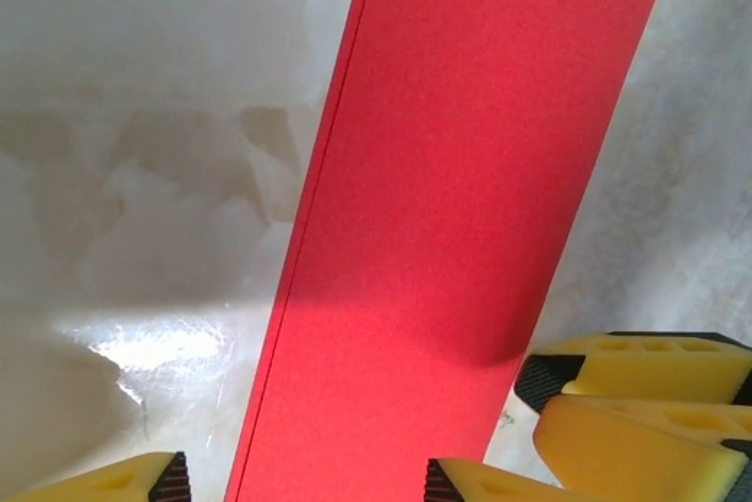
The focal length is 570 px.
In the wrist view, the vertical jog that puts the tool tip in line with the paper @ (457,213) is 2.7 cm up.
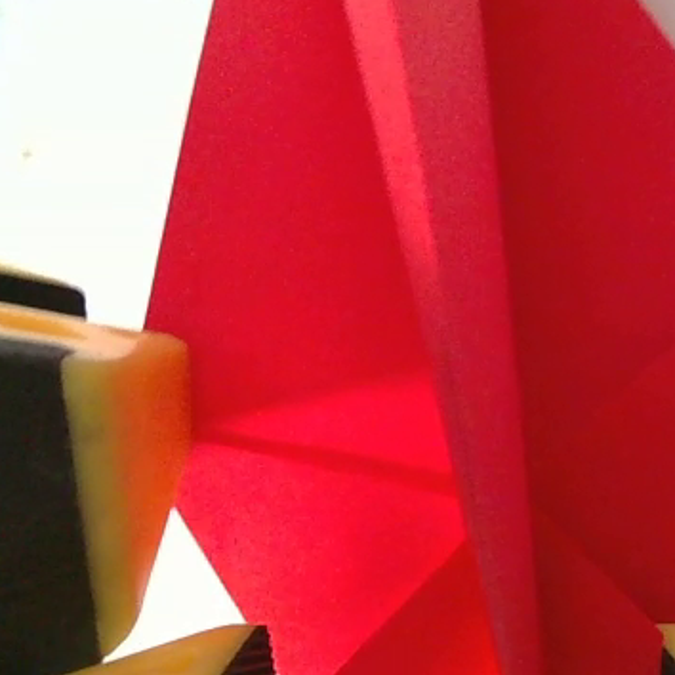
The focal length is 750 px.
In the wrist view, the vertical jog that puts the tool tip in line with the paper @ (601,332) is 3.7 cm up.
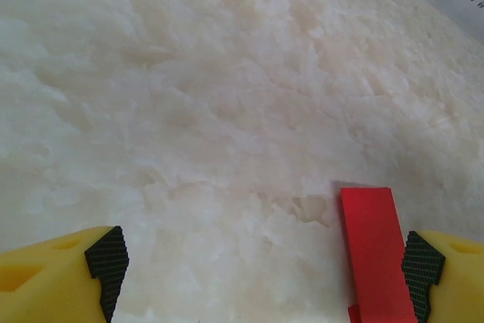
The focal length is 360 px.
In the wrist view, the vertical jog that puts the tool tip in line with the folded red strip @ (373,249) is 17.4 cm down.
